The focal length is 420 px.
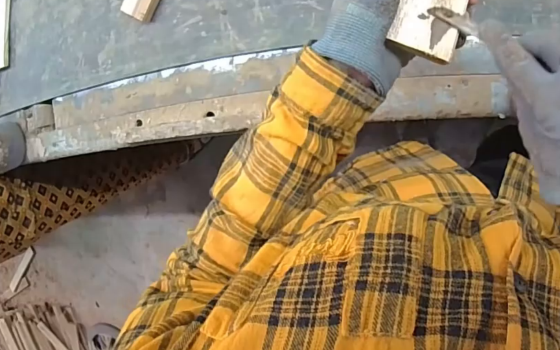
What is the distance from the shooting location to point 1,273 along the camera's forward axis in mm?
2115

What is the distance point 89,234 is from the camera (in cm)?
176.3

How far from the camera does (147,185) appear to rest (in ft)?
5.318

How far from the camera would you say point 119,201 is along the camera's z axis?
168.4 cm

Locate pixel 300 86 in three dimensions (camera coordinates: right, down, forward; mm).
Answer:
(12, -57, 270)

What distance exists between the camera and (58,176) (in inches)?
35.10

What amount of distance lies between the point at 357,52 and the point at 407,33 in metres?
0.039

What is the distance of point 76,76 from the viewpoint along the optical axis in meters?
0.572

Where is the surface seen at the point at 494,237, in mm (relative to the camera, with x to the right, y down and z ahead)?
(103, 29, 184)

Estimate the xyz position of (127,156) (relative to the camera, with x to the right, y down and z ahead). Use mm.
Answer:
(-420, -55, 1112)

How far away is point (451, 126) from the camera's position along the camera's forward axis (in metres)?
1.209

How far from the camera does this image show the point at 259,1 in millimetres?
466

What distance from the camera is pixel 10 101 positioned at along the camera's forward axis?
63.3cm
